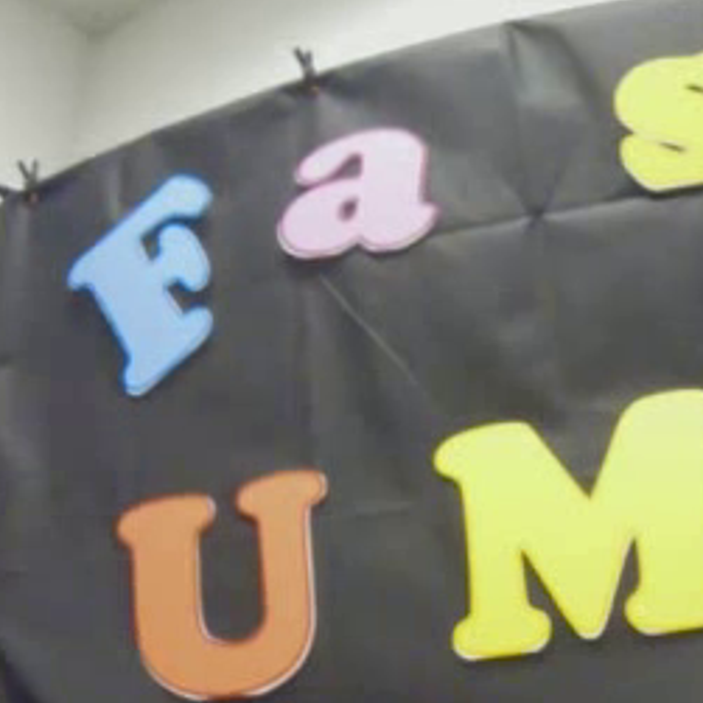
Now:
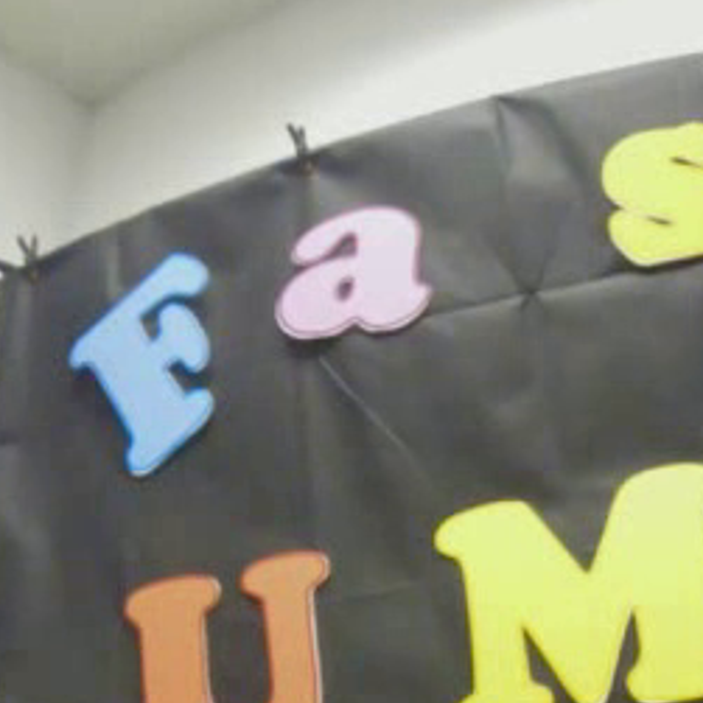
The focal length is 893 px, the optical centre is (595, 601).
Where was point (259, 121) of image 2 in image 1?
[266, 47]
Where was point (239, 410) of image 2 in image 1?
[238, 329]
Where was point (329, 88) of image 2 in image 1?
[338, 15]
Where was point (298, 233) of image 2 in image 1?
[303, 155]
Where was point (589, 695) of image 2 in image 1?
[587, 622]
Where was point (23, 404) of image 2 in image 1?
[20, 326]
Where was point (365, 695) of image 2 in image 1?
[359, 617]
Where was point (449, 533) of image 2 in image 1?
[449, 454]
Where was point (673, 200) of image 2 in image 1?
[687, 127]
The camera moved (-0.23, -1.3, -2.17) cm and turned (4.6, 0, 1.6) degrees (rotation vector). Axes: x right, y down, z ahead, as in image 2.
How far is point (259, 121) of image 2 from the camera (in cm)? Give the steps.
Same point in image 1: (266, 47)
Lens distortion: too large to triangulate
Estimated depth ≈ 153.3 cm
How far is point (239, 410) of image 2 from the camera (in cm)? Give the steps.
Same point in image 1: (238, 329)
Lens distortion: too large to triangulate
Estimated depth ≈ 114.7 cm
